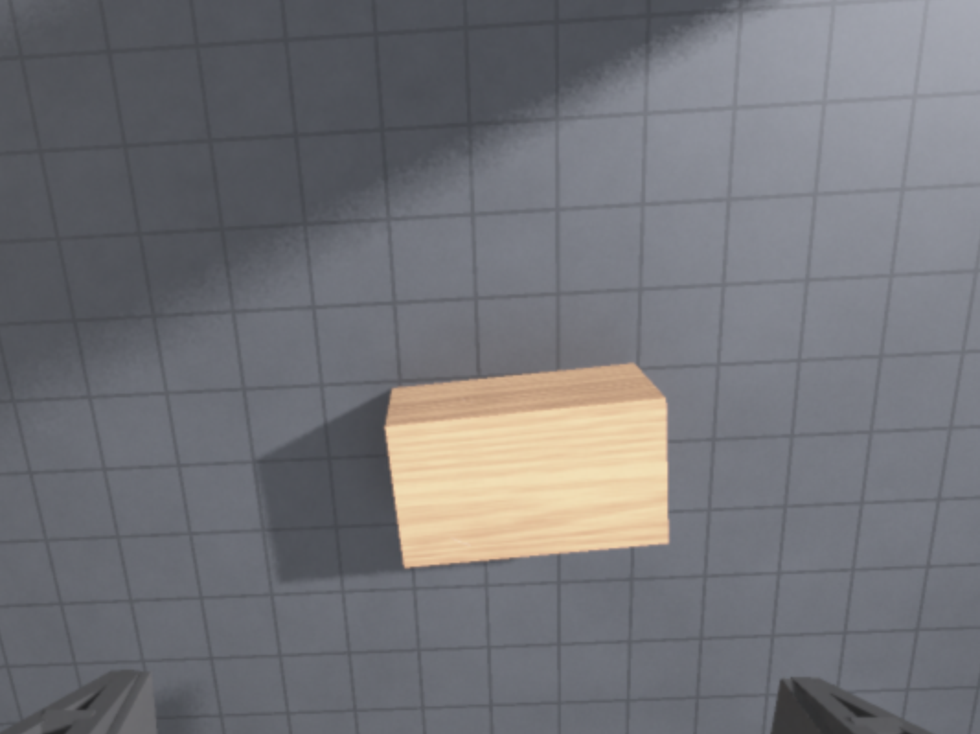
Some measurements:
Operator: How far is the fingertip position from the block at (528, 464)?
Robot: about 7.8 cm
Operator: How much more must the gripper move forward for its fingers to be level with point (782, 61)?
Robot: about 10.1 cm
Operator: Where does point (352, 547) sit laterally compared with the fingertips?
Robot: left 2.6 cm
